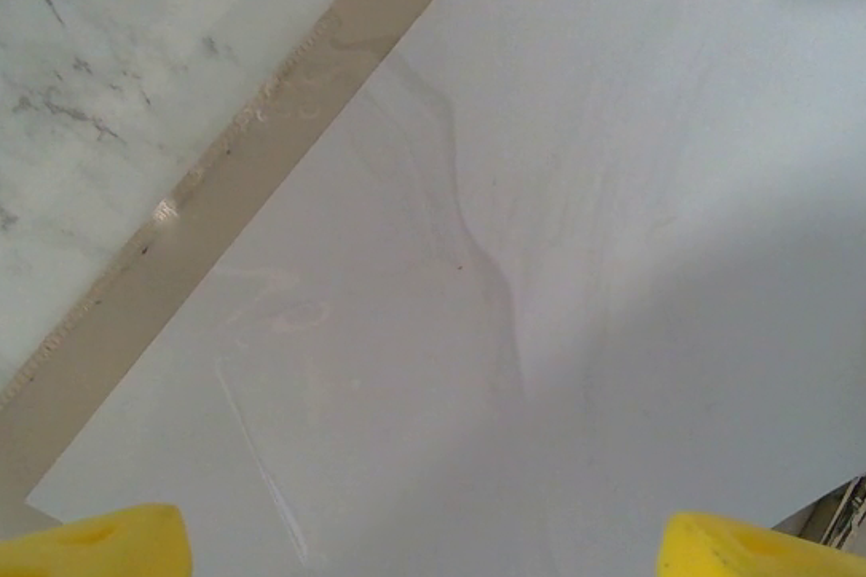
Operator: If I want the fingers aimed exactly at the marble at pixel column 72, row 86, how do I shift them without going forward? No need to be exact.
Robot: 8 cm to the left; 5 cm up
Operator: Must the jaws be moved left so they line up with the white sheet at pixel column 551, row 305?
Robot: no
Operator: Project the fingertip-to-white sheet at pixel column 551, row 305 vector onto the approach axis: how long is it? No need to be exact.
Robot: approx. 11 cm
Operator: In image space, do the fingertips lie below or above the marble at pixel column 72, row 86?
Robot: below
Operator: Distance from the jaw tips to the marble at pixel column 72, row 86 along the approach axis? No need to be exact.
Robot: approx. 9 cm
